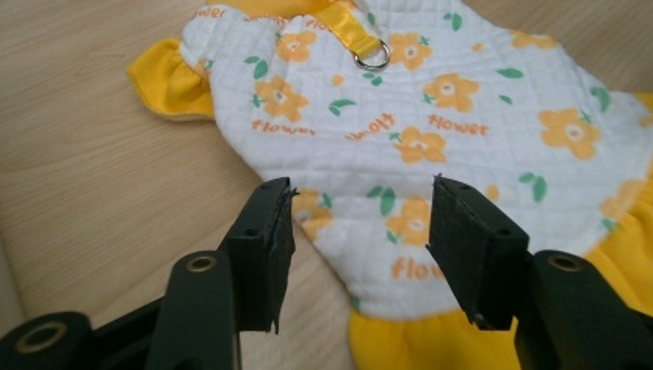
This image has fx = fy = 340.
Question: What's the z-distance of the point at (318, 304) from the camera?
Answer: About 14.3 centimetres.

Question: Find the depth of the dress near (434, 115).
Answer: I'd estimate 18.0 centimetres.

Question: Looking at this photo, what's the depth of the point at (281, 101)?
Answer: Close to 18.2 centimetres.

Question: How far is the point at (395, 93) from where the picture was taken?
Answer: I'd estimate 19.1 centimetres.

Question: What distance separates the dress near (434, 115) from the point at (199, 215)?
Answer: Best guess: 13.1 centimetres.

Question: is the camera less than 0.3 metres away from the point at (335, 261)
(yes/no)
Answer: Yes.

